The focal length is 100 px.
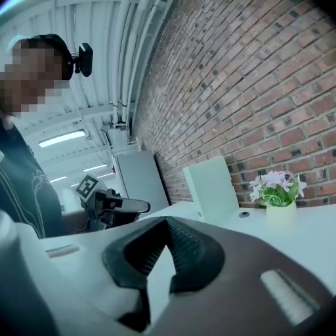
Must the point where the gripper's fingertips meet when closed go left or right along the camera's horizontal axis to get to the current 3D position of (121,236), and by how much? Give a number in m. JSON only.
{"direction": "left", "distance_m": 0.026}

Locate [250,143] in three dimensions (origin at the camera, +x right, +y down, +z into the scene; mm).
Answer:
(398, -117, 395)

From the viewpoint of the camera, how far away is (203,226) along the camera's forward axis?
8.2cm

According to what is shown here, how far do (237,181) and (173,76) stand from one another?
964 mm

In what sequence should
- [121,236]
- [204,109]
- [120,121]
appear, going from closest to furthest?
[121,236] → [204,109] → [120,121]

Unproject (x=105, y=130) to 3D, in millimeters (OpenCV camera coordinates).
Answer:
(-1629, -985, 2233)

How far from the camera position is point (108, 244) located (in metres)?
0.050

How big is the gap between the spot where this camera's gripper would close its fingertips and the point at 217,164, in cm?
46.4

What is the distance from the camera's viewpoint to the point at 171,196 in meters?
1.367

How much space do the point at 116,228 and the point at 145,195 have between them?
1232 mm

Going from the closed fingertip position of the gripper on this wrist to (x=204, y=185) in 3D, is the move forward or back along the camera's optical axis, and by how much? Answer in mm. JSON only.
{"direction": "forward", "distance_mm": 337}

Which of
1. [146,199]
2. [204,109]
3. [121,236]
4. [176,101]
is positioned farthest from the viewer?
[146,199]

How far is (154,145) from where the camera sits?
1.470 meters

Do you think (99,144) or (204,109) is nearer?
(204,109)

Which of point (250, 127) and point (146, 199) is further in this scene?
point (146, 199)

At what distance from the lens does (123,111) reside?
169.5cm

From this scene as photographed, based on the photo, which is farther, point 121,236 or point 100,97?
point 100,97

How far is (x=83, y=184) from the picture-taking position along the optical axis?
202mm

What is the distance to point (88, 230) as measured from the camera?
6.65 inches

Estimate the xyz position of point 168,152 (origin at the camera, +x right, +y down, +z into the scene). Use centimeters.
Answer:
(0.4, -17.9, 114.2)

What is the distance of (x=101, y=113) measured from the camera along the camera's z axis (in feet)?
5.587

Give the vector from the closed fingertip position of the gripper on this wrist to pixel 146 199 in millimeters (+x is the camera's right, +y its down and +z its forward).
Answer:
(-273, 353, 1132)

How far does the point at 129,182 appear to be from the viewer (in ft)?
3.911

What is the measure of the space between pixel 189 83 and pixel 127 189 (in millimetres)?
1245

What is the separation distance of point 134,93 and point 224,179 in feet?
6.860

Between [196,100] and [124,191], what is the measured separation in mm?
1183

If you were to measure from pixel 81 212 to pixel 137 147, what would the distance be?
6.455 ft
